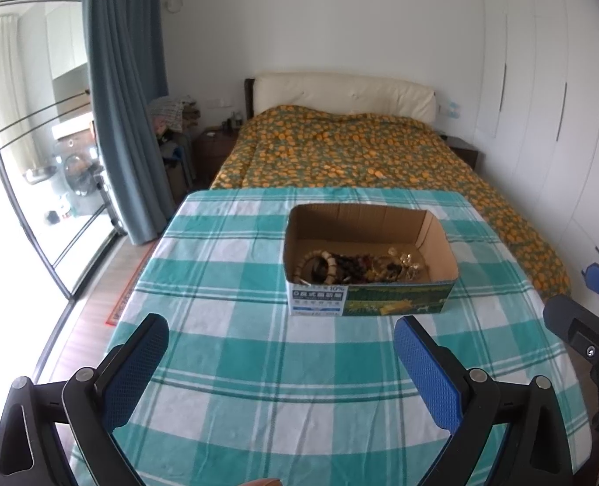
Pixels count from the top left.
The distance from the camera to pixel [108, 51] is 1.0 meters.
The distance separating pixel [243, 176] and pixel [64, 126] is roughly 1.9 meters.
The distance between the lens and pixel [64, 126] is 1.6 meters.
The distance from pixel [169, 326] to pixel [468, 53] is 3.1 meters.
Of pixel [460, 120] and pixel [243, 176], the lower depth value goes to pixel [243, 176].
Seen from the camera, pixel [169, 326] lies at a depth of 0.4 meters.
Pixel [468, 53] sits 1.8 meters from the camera.
